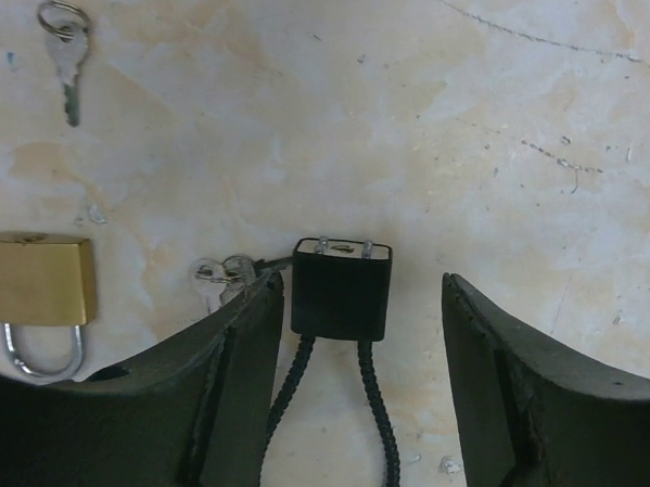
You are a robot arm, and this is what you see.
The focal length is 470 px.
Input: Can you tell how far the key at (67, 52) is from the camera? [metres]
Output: 0.157 metres.
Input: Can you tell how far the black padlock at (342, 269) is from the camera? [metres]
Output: 0.157 metres.
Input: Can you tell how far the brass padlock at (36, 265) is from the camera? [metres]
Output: 0.161 metres.
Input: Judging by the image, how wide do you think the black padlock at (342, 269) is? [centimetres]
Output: 3.2 centimetres.
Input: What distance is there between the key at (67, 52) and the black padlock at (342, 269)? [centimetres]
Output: 11.9 centimetres.
